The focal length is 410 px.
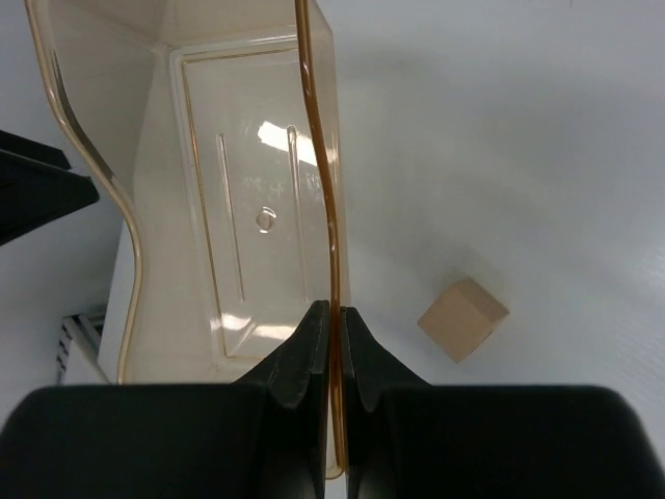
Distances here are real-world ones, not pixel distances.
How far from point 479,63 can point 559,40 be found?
0.126 feet

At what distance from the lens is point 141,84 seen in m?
0.17

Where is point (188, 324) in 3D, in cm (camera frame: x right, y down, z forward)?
(-7.4, 3.4, 20.0)

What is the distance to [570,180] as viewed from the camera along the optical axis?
19.5 centimetres

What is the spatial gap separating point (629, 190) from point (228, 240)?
18.2 centimetres

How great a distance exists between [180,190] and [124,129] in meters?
0.03

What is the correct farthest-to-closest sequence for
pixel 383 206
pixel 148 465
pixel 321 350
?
pixel 383 206 > pixel 321 350 > pixel 148 465

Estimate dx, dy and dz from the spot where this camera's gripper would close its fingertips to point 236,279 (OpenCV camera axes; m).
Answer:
(-0.045, -0.010, 0.041)

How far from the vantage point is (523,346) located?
0.702 ft

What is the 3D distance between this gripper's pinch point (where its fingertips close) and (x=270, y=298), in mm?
51

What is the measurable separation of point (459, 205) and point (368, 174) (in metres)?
0.06

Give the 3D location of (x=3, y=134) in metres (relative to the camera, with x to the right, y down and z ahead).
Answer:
(-0.206, -0.073, 0.247)

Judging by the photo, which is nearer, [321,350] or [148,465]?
[148,465]

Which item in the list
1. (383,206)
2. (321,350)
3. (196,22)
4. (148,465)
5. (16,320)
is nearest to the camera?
(148,465)

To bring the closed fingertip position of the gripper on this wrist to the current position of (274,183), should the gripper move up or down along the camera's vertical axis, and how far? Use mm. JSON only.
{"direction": "up", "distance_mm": 53}

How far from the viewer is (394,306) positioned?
0.26 m

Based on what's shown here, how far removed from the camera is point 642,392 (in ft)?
0.60

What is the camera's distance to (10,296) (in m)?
0.54

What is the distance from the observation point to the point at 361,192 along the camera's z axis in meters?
0.27

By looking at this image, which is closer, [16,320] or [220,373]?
[220,373]

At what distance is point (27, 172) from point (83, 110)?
49 millimetres

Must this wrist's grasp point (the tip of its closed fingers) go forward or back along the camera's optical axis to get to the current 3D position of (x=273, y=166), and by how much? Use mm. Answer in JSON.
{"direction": "forward", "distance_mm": 29}

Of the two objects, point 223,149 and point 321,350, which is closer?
point 321,350

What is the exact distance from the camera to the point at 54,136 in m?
0.48

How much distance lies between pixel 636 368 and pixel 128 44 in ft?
0.86

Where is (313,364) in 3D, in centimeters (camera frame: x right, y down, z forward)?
(-0.6, 2.4, 8.8)

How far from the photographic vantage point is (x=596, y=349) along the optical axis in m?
0.19
